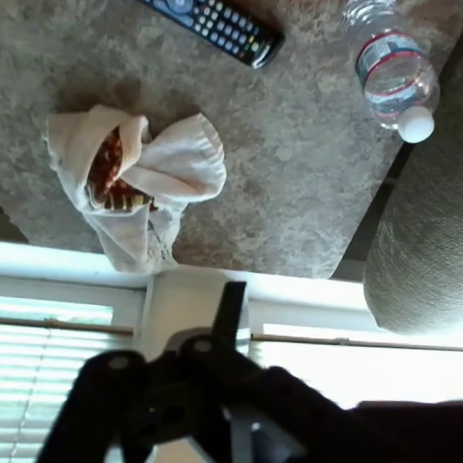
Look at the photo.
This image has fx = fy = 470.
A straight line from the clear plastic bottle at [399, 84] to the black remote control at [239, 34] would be 7.3 in long.
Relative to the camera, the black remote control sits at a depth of 18.7 in.
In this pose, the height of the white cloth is 3.4 in.
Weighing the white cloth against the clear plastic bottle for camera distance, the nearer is the clear plastic bottle.
